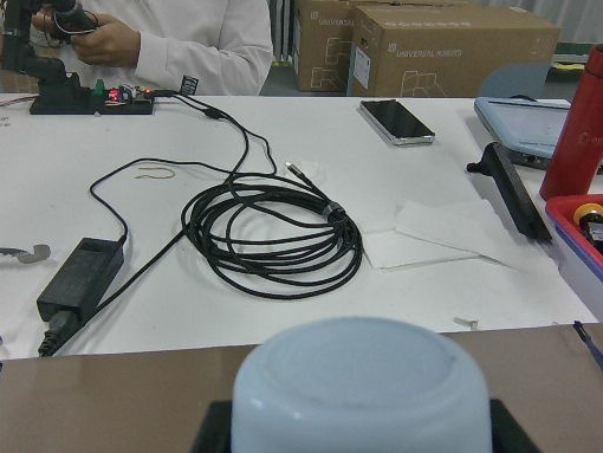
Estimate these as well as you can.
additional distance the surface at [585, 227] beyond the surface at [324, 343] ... 0.563 metres
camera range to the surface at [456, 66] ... 2.546 metres
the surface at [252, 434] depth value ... 0.110 metres
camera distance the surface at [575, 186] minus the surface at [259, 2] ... -0.532 metres
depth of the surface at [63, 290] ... 0.551 metres
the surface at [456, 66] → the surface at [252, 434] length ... 2.662 metres
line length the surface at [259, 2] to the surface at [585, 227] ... 0.924 metres
